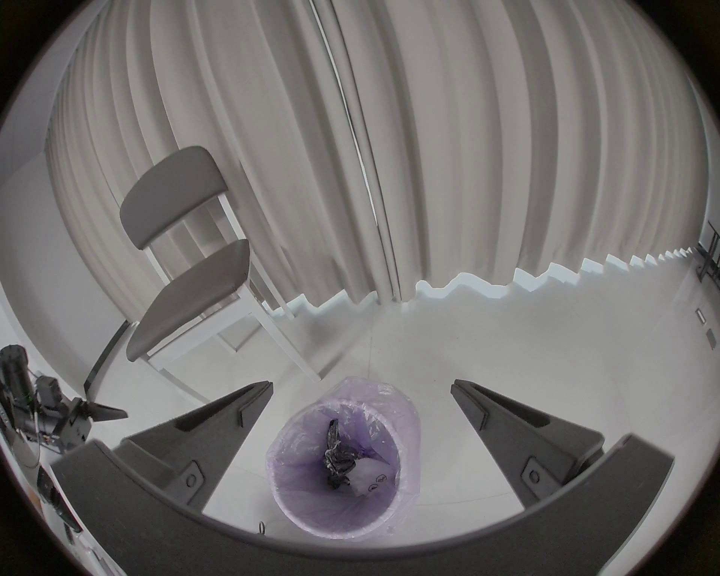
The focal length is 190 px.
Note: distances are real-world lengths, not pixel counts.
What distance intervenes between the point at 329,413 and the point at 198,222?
35.48 inches

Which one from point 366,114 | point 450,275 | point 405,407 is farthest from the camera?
point 450,275

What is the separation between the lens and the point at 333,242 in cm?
65.0

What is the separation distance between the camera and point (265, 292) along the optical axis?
0.861 metres

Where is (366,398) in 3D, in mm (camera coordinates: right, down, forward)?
(12, 189, 306)

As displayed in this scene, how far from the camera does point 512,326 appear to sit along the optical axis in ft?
1.818

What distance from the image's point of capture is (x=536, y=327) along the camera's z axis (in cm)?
51.4

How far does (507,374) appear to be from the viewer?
0.446 meters

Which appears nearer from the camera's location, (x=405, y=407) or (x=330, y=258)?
(x=405, y=407)

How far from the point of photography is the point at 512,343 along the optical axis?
0.509m

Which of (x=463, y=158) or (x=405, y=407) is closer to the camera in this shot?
(x=405, y=407)

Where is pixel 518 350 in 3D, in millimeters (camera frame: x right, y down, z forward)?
(496, 195, 484)

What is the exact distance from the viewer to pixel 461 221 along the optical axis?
603 mm

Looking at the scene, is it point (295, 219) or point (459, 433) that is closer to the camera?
point (459, 433)

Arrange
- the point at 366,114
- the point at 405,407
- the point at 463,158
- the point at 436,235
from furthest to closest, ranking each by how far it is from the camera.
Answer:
the point at 436,235
the point at 463,158
the point at 366,114
the point at 405,407

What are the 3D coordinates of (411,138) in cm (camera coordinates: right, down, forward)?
(15.3, -43.1, 46.6)

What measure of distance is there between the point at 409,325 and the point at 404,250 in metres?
0.273

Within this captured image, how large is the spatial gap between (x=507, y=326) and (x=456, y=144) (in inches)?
23.71

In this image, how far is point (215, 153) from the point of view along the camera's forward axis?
1.693 ft

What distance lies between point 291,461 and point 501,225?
820 mm

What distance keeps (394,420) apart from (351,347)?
0.429 metres

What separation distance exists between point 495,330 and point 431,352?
235mm

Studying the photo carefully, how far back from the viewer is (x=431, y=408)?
0.455 m
